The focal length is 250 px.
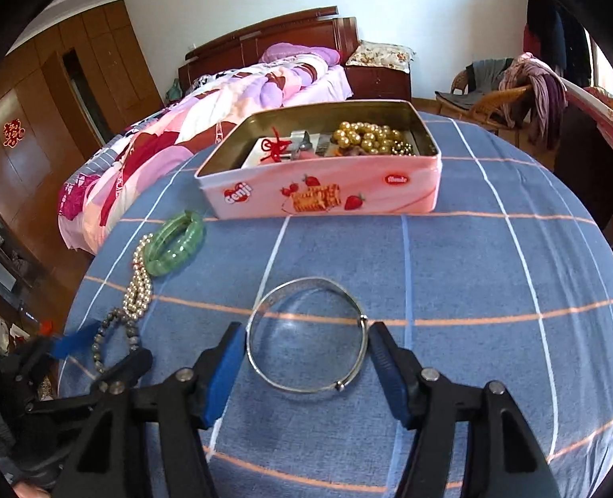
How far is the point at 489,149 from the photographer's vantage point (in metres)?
0.205

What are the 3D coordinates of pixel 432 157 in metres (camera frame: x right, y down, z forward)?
(0.083, -0.062, 0.139)

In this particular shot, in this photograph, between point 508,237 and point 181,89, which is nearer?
point 508,237

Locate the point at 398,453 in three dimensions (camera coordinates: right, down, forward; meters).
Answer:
(0.042, 0.090, 0.074)

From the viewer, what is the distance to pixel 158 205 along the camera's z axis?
25.5 cm

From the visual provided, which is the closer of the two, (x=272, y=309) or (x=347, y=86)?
(x=272, y=309)

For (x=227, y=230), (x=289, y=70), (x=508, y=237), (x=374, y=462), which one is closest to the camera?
(x=374, y=462)

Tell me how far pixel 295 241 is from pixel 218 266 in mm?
61

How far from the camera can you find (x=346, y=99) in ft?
5.855

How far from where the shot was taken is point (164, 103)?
2572 mm

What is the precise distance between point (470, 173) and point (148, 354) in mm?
306

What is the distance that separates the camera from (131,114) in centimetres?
219.4

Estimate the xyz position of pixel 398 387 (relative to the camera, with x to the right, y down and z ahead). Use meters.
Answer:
(0.032, 0.046, 0.069)

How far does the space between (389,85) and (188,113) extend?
5.275 feet

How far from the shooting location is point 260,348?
0.127m

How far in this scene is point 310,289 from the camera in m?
0.147

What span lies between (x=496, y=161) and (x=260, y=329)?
278mm

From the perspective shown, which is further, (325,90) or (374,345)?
(325,90)

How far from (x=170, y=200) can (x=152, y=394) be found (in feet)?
0.822

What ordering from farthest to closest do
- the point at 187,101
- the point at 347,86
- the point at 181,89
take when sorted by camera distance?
the point at 181,89 → the point at 347,86 → the point at 187,101

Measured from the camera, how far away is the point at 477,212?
6.20 inches

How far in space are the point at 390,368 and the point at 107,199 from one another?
0.946 m

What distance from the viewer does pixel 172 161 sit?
512 mm
